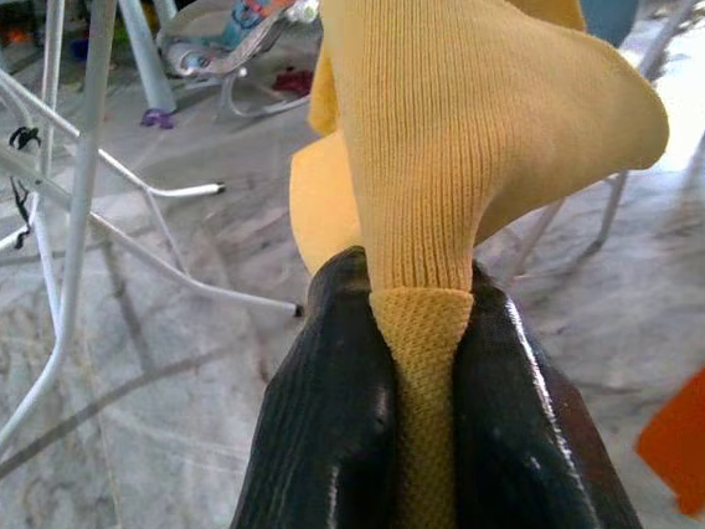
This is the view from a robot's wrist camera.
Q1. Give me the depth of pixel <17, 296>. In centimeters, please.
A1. 106.5 centimeters.

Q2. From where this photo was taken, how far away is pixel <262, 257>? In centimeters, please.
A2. 112.9 centimeters.

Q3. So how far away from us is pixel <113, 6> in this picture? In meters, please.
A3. 0.563 meters.

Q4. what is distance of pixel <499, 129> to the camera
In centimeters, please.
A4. 7.9 centimeters.

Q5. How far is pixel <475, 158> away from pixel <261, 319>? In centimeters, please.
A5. 96.3 centimeters.

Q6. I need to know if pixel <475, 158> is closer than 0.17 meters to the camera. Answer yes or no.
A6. Yes.

